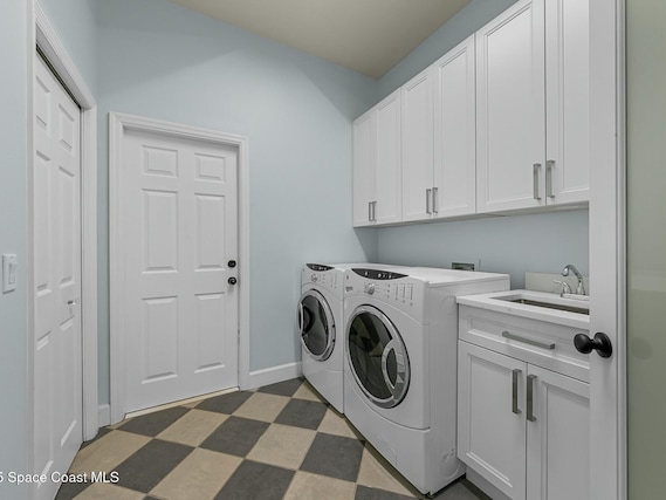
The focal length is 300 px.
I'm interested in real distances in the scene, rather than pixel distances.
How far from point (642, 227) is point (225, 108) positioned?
2437 mm

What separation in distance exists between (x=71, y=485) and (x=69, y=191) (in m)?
1.44

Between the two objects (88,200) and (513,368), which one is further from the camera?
(88,200)

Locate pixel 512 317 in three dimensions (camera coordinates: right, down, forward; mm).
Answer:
(725, 274, 1221)

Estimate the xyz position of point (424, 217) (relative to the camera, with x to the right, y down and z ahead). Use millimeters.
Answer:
(628, -225, 2074)

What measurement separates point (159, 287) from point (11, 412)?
131 centimetres

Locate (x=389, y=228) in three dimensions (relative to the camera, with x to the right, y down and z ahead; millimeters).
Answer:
(537, -201, 2881)

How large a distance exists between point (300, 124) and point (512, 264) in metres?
1.96

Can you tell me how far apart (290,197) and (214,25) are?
4.46 ft

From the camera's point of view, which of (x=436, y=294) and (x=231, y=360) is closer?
(x=436, y=294)

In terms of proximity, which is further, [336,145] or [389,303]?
[336,145]

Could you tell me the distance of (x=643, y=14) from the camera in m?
0.72

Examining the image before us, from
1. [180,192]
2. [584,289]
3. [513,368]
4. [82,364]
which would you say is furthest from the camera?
[180,192]

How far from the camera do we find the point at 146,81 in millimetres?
2037

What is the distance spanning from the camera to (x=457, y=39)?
7.10 feet

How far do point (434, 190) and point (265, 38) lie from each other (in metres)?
1.85

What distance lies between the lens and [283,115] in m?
2.53

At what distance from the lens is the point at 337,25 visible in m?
2.29

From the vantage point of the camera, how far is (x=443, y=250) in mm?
2293

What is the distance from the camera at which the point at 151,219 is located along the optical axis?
83.3 inches

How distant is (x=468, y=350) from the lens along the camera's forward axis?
4.57 feet

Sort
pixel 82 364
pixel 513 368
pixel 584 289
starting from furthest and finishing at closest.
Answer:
pixel 82 364, pixel 584 289, pixel 513 368

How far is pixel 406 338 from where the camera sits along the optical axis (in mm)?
1425
